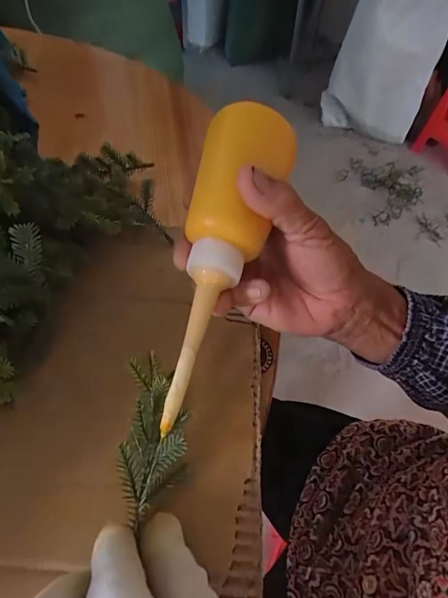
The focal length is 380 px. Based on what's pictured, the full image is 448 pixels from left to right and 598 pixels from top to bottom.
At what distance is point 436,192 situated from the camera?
1451 mm

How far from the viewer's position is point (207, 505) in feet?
0.639

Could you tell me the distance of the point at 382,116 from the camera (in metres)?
1.525

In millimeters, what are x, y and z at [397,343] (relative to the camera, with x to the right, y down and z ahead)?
(122, 31, 270)

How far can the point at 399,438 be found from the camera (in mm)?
405

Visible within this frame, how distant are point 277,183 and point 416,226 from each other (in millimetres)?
1407

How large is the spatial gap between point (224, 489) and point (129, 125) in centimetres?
102.7

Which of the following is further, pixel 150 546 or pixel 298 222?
pixel 298 222

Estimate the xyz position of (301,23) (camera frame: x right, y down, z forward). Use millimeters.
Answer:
(299, -1059, 1476)

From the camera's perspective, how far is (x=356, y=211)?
1433 mm

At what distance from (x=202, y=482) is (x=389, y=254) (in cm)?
133.1

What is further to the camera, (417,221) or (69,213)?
(417,221)

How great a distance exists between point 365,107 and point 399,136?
0.271 metres

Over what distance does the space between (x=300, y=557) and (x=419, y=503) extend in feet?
0.421

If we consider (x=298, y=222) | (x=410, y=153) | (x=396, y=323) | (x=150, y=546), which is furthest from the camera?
(x=410, y=153)

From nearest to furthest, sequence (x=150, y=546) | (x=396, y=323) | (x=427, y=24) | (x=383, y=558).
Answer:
(x=150, y=546)
(x=396, y=323)
(x=383, y=558)
(x=427, y=24)

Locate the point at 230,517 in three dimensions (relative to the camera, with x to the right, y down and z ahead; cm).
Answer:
(0.3, 11.0, 19.3)

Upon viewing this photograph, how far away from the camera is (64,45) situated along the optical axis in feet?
2.093

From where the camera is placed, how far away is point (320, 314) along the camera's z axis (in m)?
0.241

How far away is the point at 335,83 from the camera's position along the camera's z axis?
4.472 feet

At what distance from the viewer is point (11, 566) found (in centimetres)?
17.7

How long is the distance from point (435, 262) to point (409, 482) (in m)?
1.204

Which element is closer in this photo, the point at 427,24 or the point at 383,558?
the point at 383,558
